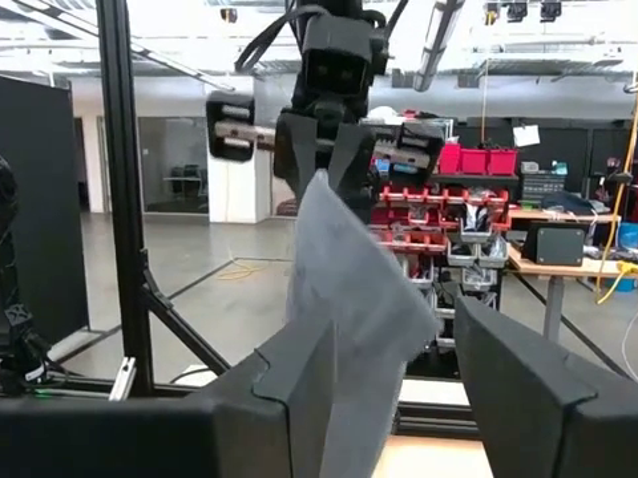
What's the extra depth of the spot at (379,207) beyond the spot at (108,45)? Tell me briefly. My estimate is 1.75 m.
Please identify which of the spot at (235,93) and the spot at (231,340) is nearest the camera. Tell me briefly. That would be the spot at (235,93).
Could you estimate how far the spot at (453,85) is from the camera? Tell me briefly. Looks like 5.23 m.
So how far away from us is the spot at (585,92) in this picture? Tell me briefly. 4.91 m, roughly.
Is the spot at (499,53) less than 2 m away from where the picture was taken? No
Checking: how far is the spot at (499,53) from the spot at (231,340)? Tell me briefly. ~4.42 m
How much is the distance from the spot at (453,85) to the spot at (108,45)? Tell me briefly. roughly 5.25 m
